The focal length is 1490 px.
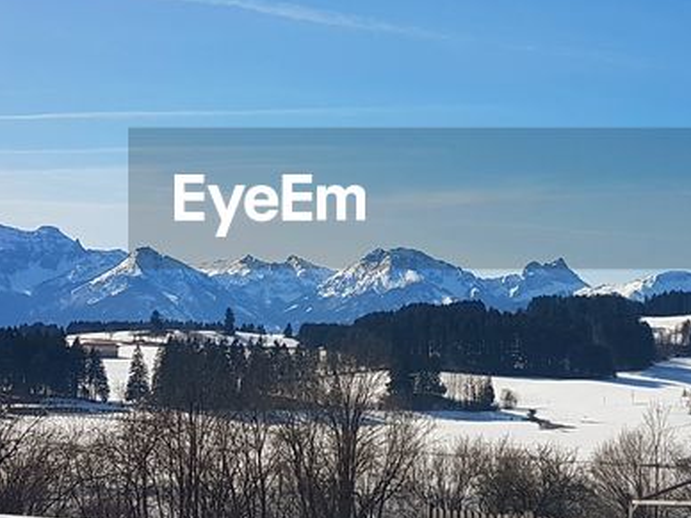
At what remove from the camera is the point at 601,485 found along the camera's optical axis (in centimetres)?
7359

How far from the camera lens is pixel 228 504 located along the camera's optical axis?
76713 millimetres

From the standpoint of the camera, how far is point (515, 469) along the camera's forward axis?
2814 inches

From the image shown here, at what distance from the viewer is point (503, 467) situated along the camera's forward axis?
7121cm

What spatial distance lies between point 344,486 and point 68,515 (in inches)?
518

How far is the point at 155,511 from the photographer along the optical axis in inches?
3164

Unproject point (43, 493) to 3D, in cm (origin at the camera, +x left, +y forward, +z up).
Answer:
(1458, 7465, -1142)

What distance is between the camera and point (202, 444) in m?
79.6

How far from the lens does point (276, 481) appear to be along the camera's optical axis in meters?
77.0

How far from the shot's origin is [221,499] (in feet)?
251

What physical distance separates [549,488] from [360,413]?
11.9 meters

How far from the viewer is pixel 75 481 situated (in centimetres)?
7700

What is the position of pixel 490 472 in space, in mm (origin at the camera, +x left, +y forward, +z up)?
(-7169, 73023, -10456)

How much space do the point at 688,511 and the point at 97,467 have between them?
120 ft

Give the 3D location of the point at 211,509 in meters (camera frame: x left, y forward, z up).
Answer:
(6.66, 76.55, -12.64)
